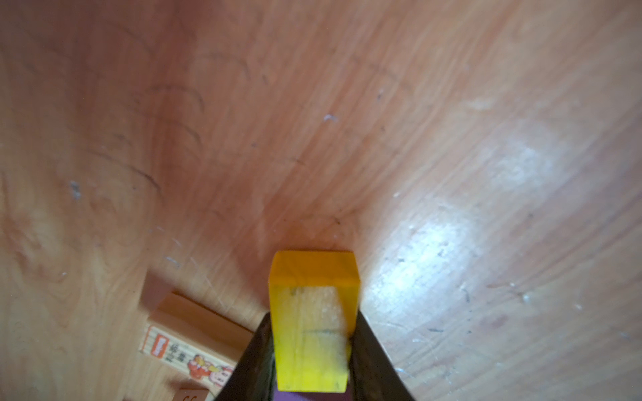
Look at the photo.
[request] Can you tell me how I should move the hand, sideways, vertically and forward or back, to get to the yellow block at [315, 322]?
[reply] left by 0.000 metres / up by 0.017 metres / back by 0.012 metres
